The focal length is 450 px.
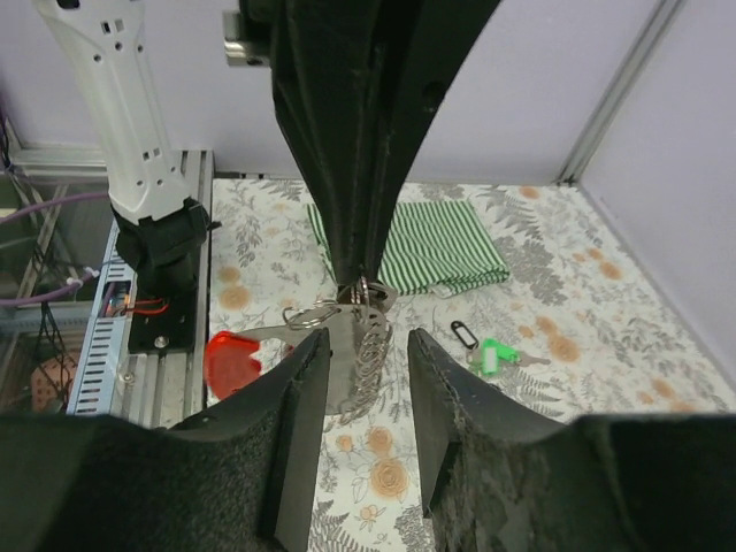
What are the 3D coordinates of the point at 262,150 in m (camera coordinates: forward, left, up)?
(0.789, 0.192, 0.230)

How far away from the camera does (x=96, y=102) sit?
0.36 metres

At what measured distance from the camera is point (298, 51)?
11.0 cm

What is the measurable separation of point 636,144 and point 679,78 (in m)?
0.12

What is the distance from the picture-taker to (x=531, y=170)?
947 millimetres

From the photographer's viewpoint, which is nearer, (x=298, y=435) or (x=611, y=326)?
(x=298, y=435)

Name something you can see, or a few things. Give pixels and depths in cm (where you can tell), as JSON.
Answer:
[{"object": "cloth", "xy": [420, 247], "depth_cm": 68.9}, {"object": "keyring", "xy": [365, 292]}, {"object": "short chain", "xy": [366, 366]}, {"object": "keys", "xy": [489, 354], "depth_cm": 56.9}]

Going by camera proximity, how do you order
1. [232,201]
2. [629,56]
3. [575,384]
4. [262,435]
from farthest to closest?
[629,56] → [232,201] → [575,384] → [262,435]

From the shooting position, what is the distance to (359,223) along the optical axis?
0.16 m

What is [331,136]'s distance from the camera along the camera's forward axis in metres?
0.13

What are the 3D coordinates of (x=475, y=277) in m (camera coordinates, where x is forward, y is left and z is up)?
(0.662, -0.152, 0.005)

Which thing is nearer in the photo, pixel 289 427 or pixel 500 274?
pixel 289 427

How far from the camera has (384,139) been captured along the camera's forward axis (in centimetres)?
13.7

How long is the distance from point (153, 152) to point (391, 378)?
0.35 m

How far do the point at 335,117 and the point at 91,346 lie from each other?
1.622 ft

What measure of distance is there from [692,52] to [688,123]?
10.8 cm

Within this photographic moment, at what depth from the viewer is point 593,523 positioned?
0.03 m

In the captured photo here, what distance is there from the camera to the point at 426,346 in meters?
0.12
